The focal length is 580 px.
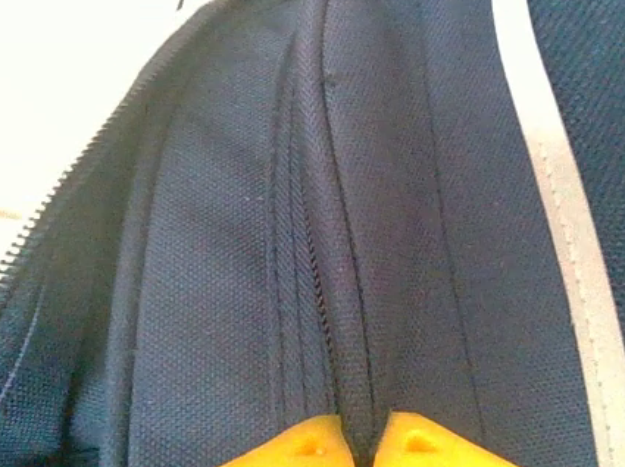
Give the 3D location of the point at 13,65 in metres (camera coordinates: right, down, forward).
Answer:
(-0.150, -0.085, 0.301)

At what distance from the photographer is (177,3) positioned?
12.05 inches

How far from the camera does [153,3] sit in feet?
1.006

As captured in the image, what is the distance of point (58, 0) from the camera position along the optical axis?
31.0 cm

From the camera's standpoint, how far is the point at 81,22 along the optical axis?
12.04 inches

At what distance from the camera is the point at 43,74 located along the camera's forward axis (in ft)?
0.980

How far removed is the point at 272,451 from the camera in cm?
7.9

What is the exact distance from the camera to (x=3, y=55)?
0.303 meters

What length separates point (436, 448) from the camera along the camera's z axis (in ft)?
0.252

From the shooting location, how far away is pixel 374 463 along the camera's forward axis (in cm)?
7.5
